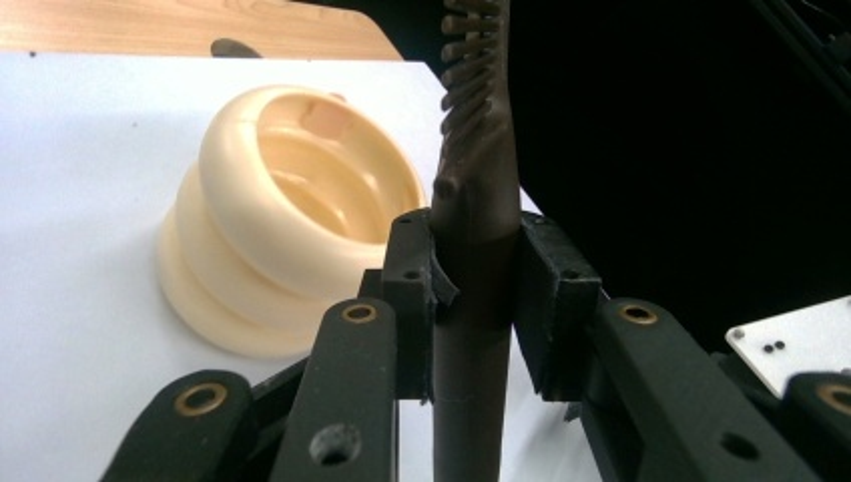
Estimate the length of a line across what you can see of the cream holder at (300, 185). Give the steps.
True size ≈ 12.6 cm
Edges: (195, 331), (356, 110)
Size in the image = √((356 − 195)² + (331 − 110)²) = 273 px
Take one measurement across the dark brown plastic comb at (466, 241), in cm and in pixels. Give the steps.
True size ≈ 1.8 cm
Edges: (434, 241), (514, 241)
Size in the image = 514 − 434 = 80 px
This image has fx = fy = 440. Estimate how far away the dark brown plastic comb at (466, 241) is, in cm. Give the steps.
Depth = focal length × true size ÷ size in the image = 440 × 1.8 ÷ 80 = 9.9 cm
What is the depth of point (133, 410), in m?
0.176
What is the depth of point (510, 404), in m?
0.317
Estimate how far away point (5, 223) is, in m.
0.182
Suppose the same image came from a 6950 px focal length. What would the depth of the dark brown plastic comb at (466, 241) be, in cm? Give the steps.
Depth = focal length × true size ÷ size in the image = 6950 × 1.8 ÷ 80 = 156.4 cm
